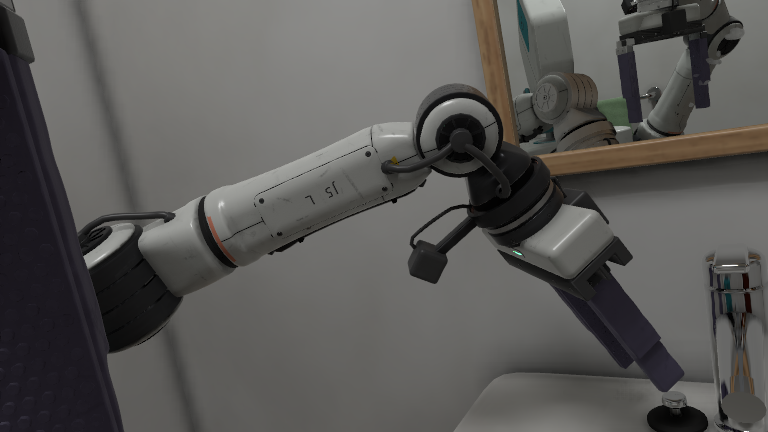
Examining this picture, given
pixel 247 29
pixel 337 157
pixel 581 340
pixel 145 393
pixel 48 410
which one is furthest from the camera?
pixel 145 393

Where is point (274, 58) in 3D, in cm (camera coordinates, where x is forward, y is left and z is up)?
(73.2, 13.9, 19.9)

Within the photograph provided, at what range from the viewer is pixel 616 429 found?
0.52 m

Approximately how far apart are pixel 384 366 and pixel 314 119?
333 millimetres

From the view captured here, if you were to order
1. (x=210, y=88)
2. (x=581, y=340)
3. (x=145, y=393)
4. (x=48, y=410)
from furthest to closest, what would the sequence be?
(x=145, y=393), (x=210, y=88), (x=581, y=340), (x=48, y=410)

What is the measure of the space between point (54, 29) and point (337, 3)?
0.47 metres

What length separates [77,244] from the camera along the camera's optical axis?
14.4cm

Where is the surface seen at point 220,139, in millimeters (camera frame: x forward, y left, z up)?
(813, 229, 107)

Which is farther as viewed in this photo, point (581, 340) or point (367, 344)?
point (367, 344)

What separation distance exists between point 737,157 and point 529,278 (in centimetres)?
22.9

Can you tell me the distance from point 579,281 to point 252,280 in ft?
1.83

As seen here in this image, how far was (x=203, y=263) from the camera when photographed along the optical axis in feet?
1.45

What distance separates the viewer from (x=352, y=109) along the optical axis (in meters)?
0.69

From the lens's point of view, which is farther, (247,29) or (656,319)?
(247,29)

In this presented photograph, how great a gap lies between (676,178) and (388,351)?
40.3 cm

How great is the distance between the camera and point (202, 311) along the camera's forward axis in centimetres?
92.2

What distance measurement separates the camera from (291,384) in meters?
0.86

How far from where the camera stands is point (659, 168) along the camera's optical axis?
0.54 meters

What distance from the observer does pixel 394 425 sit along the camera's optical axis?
77.9 centimetres

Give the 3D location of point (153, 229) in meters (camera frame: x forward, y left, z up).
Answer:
(0.453, 0.180, -0.011)

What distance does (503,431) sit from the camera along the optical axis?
54.7 cm

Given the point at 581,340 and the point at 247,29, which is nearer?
the point at 581,340

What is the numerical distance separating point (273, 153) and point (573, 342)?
439 mm
